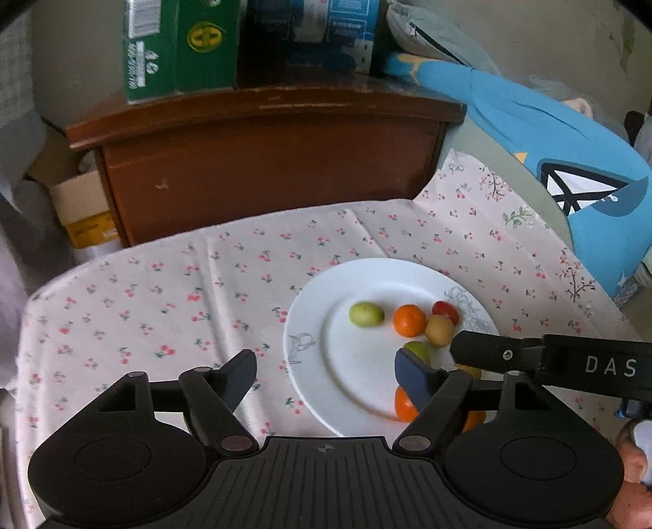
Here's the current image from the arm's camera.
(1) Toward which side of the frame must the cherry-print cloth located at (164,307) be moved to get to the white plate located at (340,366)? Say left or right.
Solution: right
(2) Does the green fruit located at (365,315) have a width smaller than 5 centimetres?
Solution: Yes.
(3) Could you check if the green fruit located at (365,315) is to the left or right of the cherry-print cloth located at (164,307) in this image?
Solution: right
